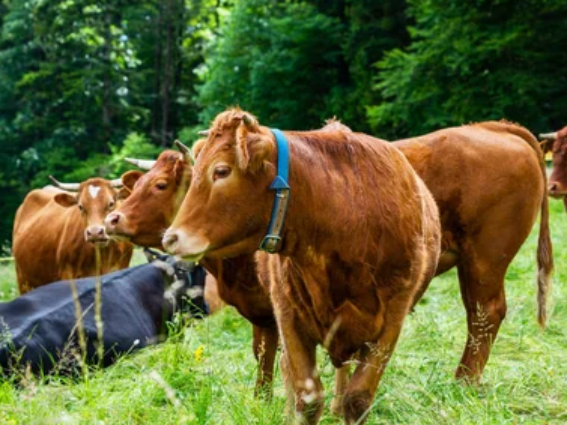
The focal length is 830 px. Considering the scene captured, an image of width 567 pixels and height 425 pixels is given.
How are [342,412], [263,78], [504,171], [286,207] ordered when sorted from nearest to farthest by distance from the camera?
[286,207]
[342,412]
[504,171]
[263,78]

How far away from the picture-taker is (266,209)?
3.25 metres

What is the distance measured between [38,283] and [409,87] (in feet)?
52.0

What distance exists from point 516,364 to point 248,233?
8.76 ft

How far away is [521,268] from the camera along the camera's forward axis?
10234 millimetres

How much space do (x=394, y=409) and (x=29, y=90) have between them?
34.3 meters

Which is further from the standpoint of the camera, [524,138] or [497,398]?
[524,138]

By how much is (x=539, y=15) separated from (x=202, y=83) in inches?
768

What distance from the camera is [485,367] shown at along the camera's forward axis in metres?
5.16

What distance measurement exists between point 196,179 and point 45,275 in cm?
708

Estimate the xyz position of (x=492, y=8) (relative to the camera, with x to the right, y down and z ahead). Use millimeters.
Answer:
(5868, -5741, 23344)

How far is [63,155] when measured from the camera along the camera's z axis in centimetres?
3501

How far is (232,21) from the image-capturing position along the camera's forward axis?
31892mm

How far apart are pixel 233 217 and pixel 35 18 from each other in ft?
114

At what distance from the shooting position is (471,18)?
75.6 feet

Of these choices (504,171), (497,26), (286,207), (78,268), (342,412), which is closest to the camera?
(286,207)

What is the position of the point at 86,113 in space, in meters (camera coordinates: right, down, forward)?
(-8.44, -4.25, 35.79)

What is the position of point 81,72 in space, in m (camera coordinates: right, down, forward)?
(-8.45, -5.87, 35.04)

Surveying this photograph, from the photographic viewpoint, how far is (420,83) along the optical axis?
23.7 m

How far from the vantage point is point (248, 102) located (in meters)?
31.5

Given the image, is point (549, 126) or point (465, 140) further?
point (549, 126)

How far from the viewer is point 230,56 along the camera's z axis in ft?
104

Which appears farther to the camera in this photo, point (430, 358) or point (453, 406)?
point (430, 358)
